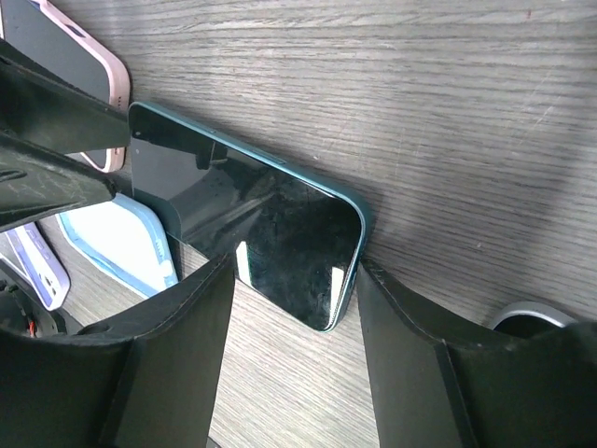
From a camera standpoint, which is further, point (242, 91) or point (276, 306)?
point (276, 306)

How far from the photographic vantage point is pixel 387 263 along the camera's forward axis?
144 mm

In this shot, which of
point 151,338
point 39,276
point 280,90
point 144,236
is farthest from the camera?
point 39,276

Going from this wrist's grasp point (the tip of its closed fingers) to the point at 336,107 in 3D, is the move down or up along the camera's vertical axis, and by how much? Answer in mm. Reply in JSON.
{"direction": "up", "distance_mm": 62}

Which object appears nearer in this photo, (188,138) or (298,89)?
(298,89)

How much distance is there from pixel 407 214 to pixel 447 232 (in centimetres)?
1.5

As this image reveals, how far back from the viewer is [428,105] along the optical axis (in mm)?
119

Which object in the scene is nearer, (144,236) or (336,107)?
(336,107)

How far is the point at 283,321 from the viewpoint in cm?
19.1

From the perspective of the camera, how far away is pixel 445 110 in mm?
116

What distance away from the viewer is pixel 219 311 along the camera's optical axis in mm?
125

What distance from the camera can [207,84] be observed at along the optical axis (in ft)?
0.576

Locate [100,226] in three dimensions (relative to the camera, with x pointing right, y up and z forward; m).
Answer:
(-0.144, -0.002, 0.262)

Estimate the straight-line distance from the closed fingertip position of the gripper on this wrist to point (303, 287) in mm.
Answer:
17

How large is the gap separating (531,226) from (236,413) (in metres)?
0.218

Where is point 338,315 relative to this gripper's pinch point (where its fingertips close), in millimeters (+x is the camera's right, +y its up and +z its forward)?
(19, -22, 9)

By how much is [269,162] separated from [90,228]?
0.637ft

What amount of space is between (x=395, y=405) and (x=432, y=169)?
0.075 metres

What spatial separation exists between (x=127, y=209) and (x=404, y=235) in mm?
162

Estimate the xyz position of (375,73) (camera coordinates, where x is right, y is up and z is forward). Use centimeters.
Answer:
(2.6, 5.2, 12.6)

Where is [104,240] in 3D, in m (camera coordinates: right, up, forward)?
(-0.146, -0.012, 0.271)

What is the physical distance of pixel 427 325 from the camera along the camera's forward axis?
0.080m

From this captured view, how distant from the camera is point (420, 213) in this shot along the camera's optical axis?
0.131 metres

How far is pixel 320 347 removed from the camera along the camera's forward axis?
0.589ft

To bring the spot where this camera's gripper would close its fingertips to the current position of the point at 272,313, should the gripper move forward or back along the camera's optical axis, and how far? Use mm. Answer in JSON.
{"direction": "forward", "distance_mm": 44}

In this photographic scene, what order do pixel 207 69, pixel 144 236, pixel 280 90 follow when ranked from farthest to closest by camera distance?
pixel 144 236 > pixel 207 69 > pixel 280 90

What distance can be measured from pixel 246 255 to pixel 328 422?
0.099 m
